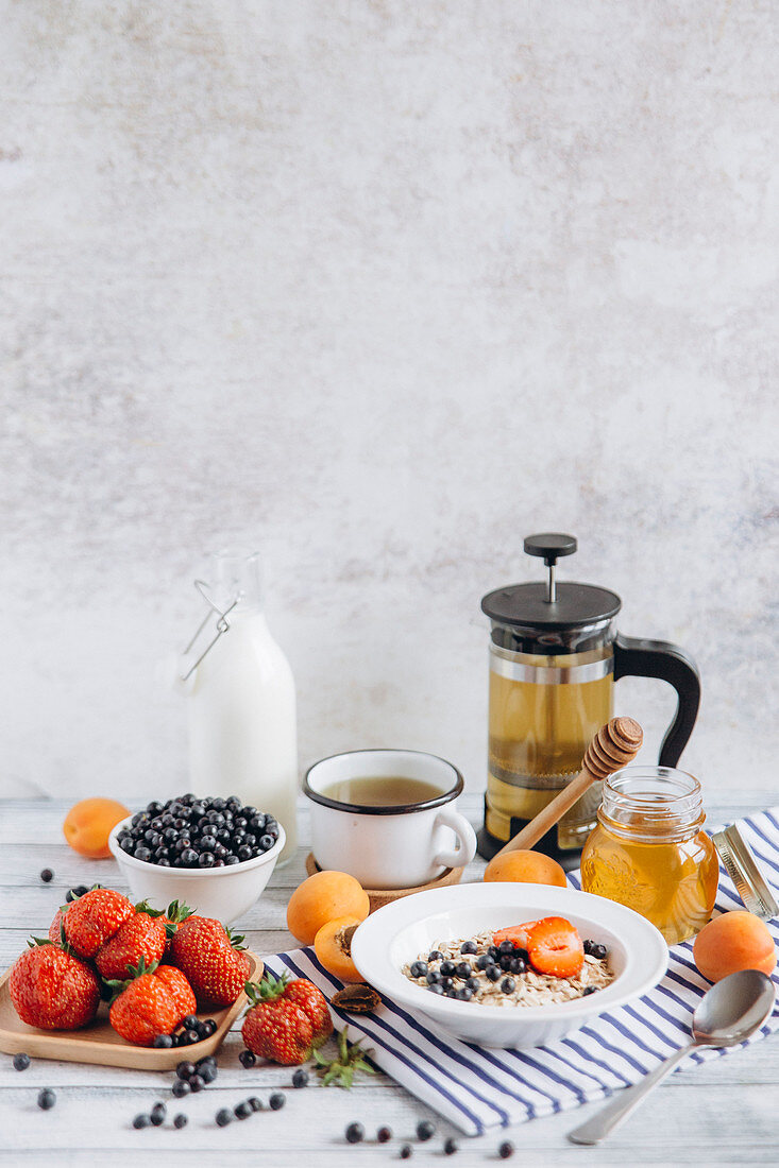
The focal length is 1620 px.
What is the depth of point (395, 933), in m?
0.96
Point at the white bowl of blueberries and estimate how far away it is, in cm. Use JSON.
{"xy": [198, 854], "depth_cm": 101.9}
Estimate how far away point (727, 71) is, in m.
1.17
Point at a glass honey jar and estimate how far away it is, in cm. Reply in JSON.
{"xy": [654, 851], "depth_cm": 101.4}
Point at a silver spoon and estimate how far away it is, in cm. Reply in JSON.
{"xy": [709, 1030], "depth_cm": 91.9}
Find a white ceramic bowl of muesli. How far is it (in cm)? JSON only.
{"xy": [529, 994], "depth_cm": 91.7}
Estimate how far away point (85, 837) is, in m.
1.15
